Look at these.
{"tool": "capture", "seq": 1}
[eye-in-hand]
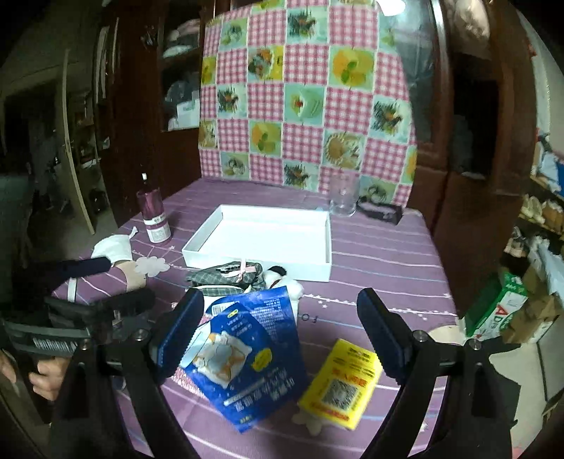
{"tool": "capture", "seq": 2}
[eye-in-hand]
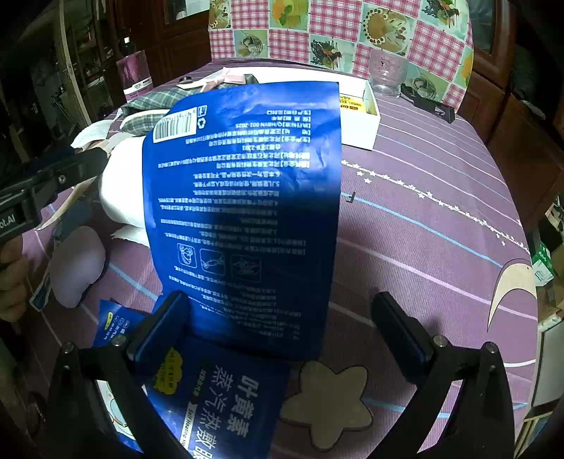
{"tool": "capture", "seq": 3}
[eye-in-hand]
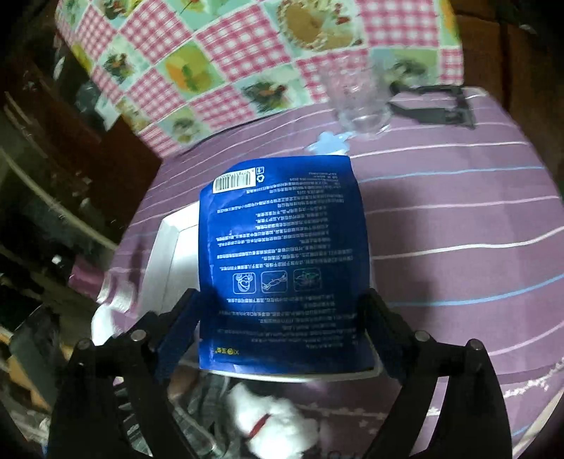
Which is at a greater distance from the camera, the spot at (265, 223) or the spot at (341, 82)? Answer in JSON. {"answer": "spot at (341, 82)"}
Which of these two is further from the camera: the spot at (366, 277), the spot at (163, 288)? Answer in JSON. {"answer": "spot at (163, 288)"}
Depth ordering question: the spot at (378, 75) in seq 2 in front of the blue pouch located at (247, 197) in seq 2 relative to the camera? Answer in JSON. {"answer": false}
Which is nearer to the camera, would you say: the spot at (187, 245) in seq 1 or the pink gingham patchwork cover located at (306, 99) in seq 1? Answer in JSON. {"answer": "spot at (187, 245) in seq 1"}
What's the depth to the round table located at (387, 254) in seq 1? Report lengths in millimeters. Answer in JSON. {"answer_mm": 414}
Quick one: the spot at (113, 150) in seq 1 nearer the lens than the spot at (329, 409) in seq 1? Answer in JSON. {"answer": false}
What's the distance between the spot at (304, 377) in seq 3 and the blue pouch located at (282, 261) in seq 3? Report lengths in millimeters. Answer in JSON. {"answer_mm": 74}
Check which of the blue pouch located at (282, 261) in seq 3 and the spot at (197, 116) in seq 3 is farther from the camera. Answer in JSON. {"answer": "spot at (197, 116) in seq 3"}
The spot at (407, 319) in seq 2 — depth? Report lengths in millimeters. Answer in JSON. {"answer_mm": 78}
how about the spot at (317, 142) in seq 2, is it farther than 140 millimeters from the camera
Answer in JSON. {"answer": false}
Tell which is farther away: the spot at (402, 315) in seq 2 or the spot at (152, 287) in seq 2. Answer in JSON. {"answer": "spot at (152, 287) in seq 2"}
